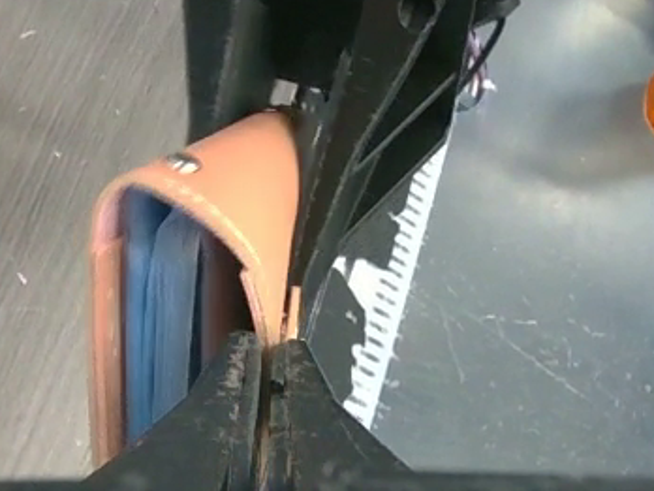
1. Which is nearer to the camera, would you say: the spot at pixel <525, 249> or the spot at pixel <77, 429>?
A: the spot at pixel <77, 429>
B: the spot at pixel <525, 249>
A
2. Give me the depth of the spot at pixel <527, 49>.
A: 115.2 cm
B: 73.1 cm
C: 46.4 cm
B
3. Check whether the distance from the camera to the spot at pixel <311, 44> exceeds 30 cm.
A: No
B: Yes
A
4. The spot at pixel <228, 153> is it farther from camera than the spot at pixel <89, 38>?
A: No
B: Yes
A
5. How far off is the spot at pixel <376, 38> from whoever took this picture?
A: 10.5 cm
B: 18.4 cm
B
